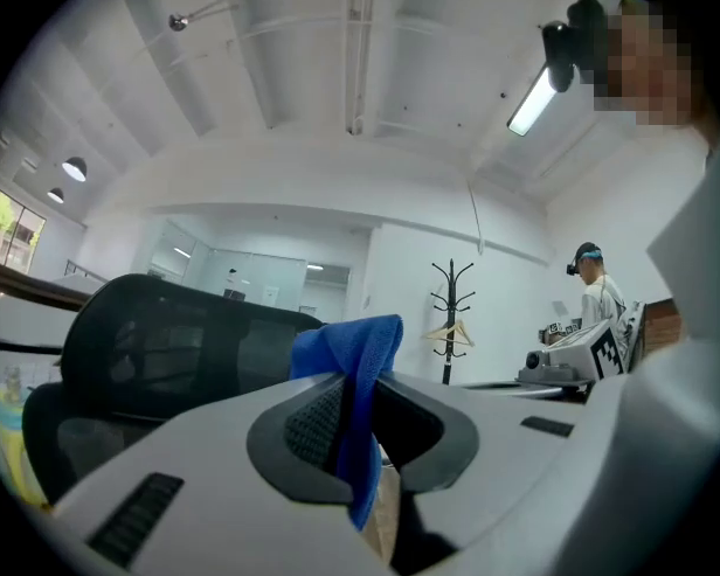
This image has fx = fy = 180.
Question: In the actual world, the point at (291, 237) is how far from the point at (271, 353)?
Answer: 141.4 inches

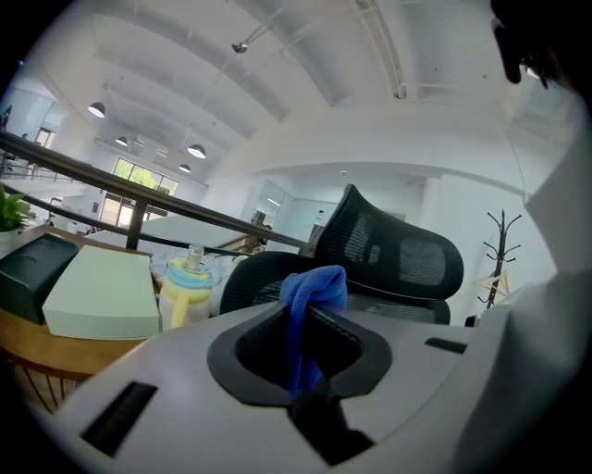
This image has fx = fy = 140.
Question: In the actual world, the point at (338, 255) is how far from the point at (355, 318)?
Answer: 4.2 inches

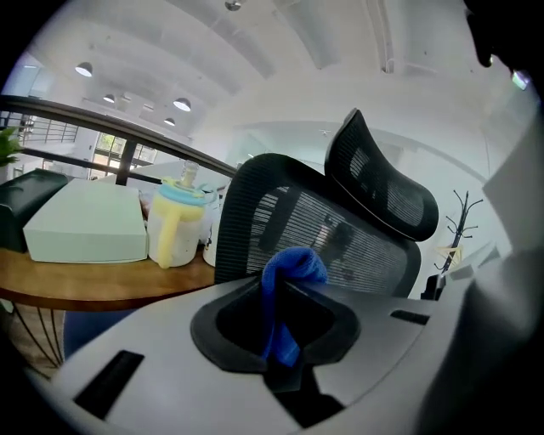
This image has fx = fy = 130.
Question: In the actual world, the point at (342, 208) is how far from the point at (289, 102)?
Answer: 100.7 inches

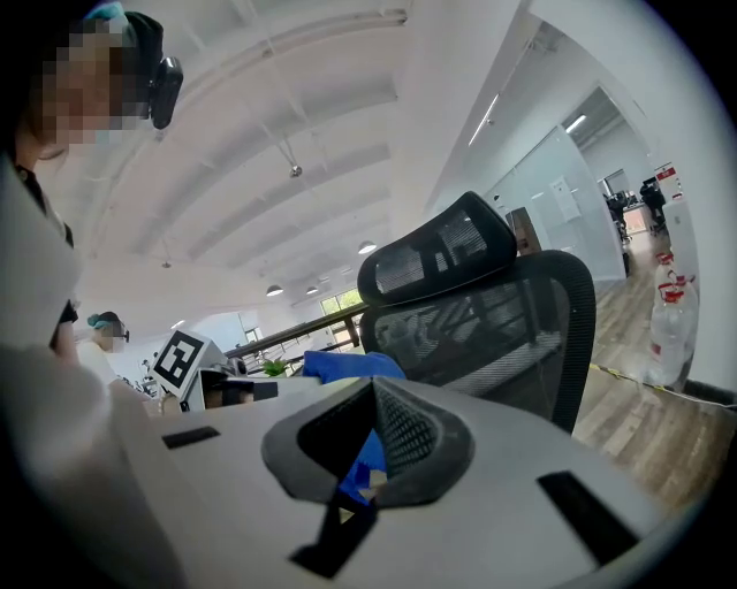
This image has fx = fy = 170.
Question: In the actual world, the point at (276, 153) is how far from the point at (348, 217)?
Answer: 110.8 inches

